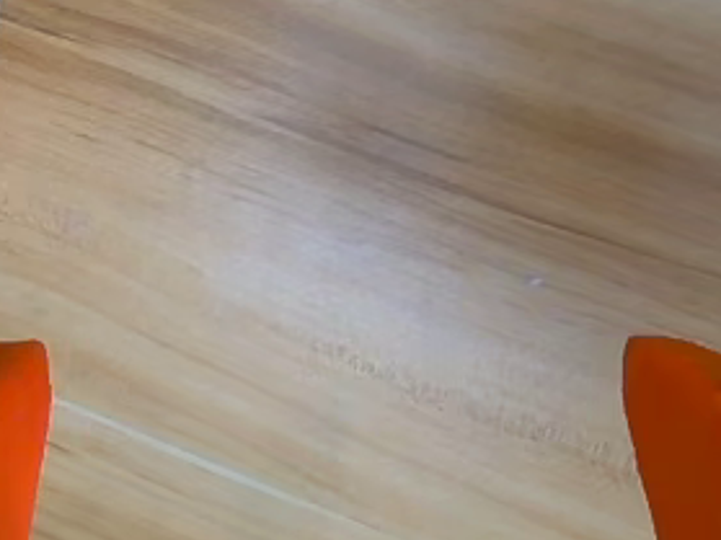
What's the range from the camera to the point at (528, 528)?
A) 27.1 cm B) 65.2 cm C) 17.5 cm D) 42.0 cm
A
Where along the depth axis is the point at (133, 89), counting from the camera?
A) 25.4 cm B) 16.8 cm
A
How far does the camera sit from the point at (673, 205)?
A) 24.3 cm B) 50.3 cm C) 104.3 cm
A
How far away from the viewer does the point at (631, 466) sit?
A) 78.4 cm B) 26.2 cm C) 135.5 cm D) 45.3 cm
B
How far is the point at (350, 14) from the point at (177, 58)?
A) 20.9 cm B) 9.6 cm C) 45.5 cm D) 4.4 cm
D
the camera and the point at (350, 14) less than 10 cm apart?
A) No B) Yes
A
